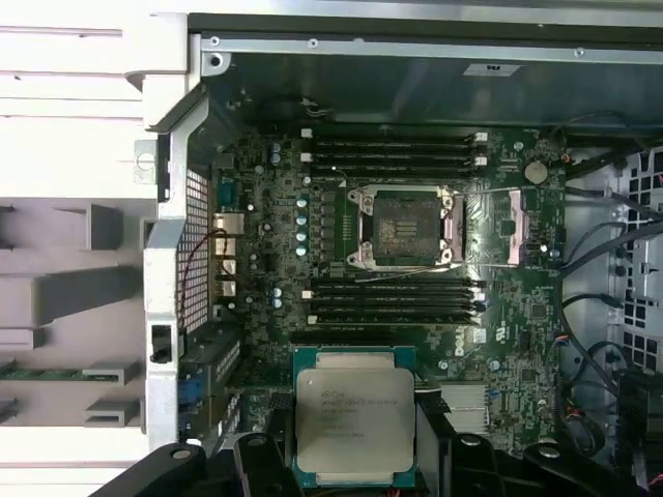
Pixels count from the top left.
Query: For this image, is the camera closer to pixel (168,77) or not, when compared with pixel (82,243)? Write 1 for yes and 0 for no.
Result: 1
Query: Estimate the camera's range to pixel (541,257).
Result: about 36.8 cm
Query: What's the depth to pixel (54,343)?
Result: about 36.5 cm
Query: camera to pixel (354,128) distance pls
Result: about 36.0 cm
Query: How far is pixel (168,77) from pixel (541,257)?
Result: about 33.0 cm
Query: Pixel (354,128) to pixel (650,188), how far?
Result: about 26.0 cm
